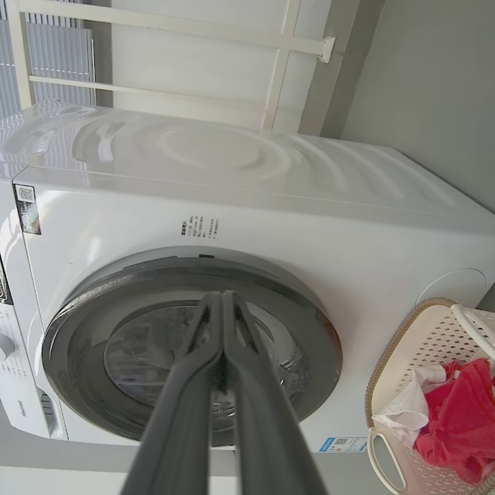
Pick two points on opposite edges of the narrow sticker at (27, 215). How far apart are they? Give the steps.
Real span ≈ 6.2 cm
Edges: (23, 185), (30, 233)
Apparent span = √((30 − 23)² + (233 − 185)²) = 49 px
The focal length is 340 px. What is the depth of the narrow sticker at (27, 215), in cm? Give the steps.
Distance from the camera = focal length × real span / apparent span = 340 × 6.2 / 49 = 43.0 cm
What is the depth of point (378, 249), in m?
0.443
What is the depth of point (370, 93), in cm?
91.1
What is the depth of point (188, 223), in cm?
42.1
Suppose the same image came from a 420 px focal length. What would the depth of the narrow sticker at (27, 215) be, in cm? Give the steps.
Distance from the camera = focal length × real span / apparent span = 420 × 6.2 / 49 = 53.1 cm
